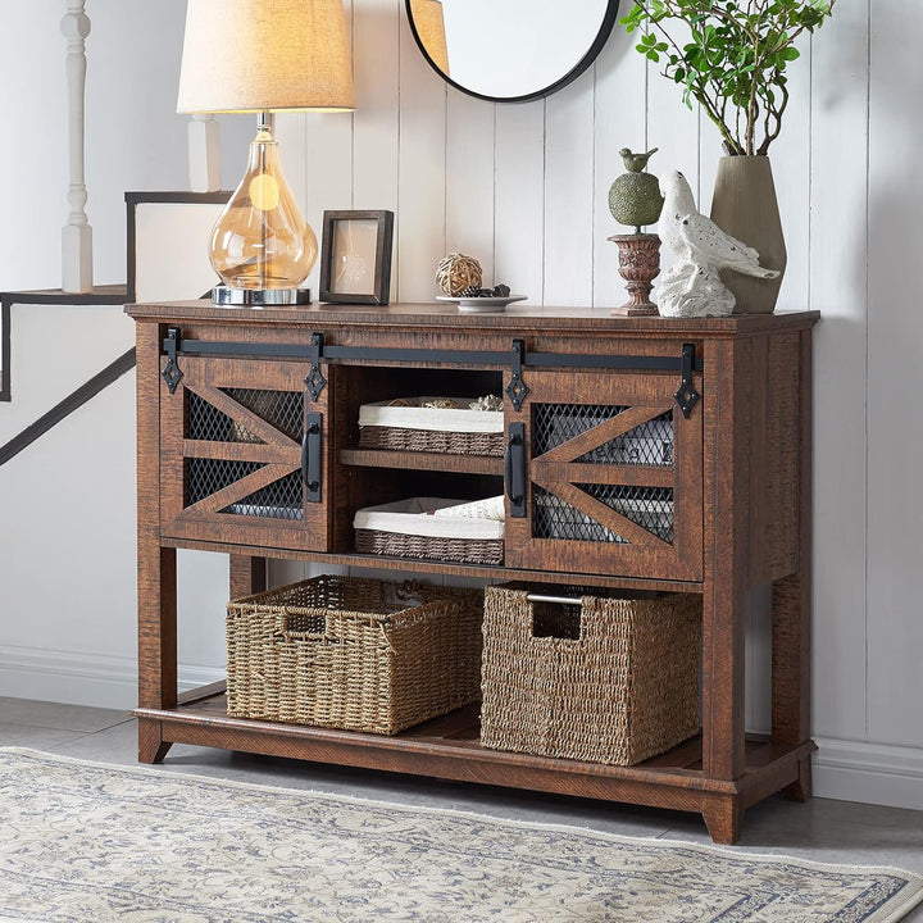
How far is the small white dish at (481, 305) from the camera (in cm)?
525.5
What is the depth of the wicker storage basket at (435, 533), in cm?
520.8
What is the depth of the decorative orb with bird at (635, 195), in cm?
504.4
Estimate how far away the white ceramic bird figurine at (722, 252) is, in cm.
483.6
